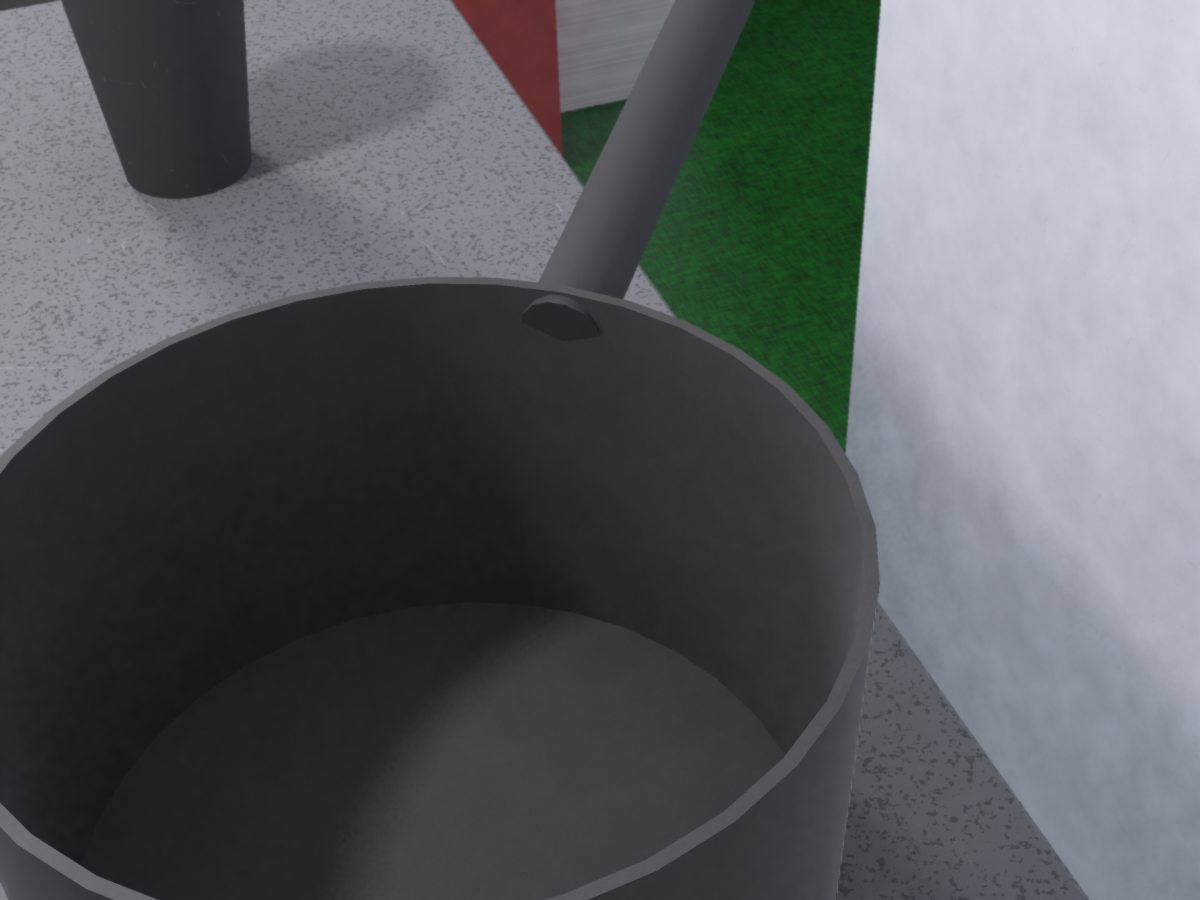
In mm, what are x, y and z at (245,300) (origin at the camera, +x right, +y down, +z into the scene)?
(-130, -55, 648)

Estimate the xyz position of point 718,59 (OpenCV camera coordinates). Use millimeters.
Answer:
(34, -113, 512)

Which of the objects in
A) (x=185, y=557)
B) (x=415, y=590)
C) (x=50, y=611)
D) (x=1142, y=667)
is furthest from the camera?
(x=1142, y=667)

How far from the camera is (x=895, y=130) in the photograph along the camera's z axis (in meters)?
1.05

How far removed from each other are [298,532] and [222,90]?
26.0 cm

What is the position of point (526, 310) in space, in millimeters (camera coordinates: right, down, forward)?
(-19, -36, 450)

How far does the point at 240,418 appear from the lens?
17.98 inches

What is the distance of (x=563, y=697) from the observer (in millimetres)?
489

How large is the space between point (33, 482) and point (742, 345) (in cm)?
160.7

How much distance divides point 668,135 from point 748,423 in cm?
10.0

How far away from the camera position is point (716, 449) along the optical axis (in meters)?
0.44

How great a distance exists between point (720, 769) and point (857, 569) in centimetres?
10.8

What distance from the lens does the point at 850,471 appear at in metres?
0.39

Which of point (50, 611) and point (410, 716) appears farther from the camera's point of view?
point (410, 716)

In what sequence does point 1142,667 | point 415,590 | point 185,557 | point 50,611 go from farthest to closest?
point 1142,667 → point 415,590 → point 185,557 → point 50,611

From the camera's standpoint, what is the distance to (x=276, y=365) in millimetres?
453

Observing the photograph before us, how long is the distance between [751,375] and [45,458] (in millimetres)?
167

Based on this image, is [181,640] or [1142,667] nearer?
[181,640]

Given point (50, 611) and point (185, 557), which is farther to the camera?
point (185, 557)

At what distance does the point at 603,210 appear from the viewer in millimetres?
464

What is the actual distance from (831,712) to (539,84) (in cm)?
192.1

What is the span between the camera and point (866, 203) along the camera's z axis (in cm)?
111.6

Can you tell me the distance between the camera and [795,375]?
6.365ft
